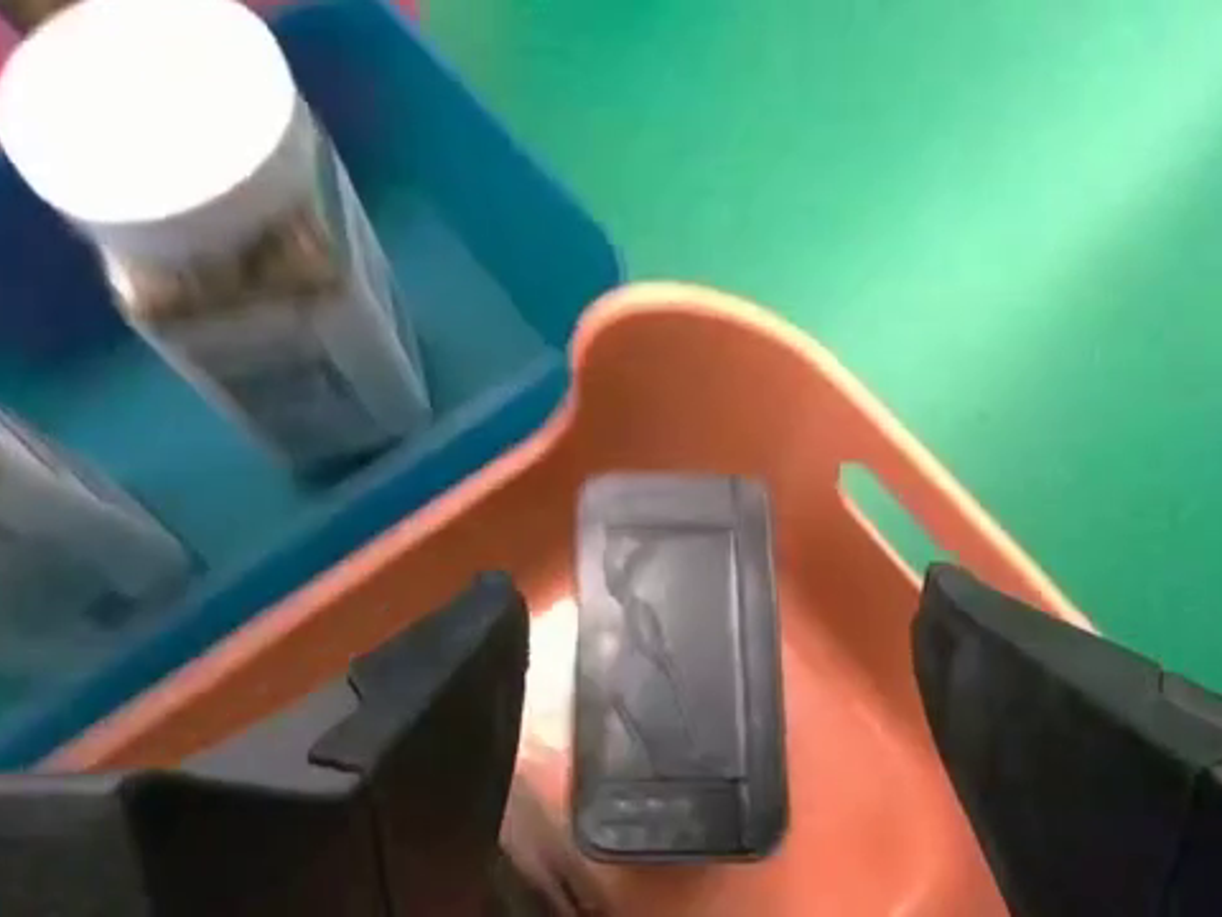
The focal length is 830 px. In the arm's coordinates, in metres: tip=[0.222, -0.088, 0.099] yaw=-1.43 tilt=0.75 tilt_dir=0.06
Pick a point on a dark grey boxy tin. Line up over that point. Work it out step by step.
Dark grey boxy tin: pixel (675, 666)
Where the gripper would land: (709, 622)
Offset right in the picture ≈ -0.005 m
Offset up in the picture ≈ -0.006 m
Picture right, in the arm's axes = (cos(yaw), sin(yaw)) = (cos(-1.43), sin(-1.43)) = (0.140, -0.990)
Picture up, in the arm's axes = (-sin(yaw), cos(yaw)) = (0.990, 0.140)
Move = offset right * picture right + offset up * picture up = -0.005 * (0.140, -0.990) + (-0.006) * (0.990, 0.140) = (-0.007, 0.004) m
Goal = tip + move = (0.222, -0.088) + (-0.007, 0.004) = (0.215, -0.084) m
Length of the move = sqrt((-0.007)^2 + 0.004^2) = 0.008 m
Already lined up (within 0.02 m)? 0.008 < 0.02, so yes
